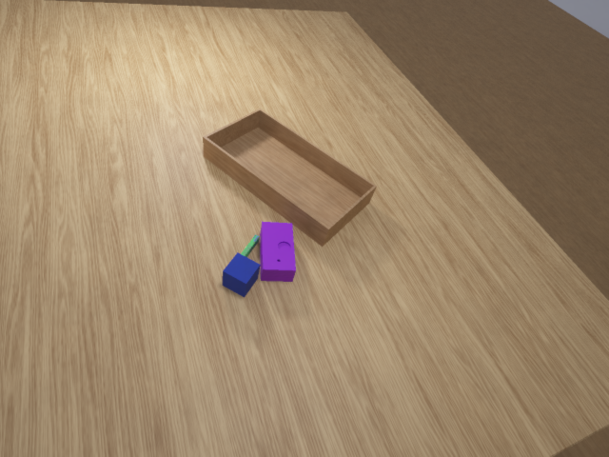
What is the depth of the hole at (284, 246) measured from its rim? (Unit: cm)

approx. 0.3 centimetres

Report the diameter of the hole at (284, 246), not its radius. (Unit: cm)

approx. 2.1 centimetres

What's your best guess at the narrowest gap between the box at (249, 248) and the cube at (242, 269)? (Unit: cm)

approx. 1.0 centimetres

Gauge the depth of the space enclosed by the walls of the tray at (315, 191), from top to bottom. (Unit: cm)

approx. 4.4 centimetres

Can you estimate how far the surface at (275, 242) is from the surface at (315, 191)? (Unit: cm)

approx. 17.5 centimetres

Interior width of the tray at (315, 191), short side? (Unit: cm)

approx. 14.7 centimetres

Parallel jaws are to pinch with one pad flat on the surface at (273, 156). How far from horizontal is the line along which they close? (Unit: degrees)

approx. 90 degrees

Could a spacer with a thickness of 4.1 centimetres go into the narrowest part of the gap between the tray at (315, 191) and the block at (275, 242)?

no

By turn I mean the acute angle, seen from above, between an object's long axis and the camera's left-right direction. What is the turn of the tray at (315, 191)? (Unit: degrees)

approx. 39 degrees

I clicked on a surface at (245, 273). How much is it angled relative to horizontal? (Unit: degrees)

approx. 1 degree

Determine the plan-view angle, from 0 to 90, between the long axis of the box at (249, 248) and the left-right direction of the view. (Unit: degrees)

approx. 65 degrees

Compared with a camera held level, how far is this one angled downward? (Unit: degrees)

approx. 49 degrees

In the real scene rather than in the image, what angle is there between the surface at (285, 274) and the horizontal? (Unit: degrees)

approx. 88 degrees

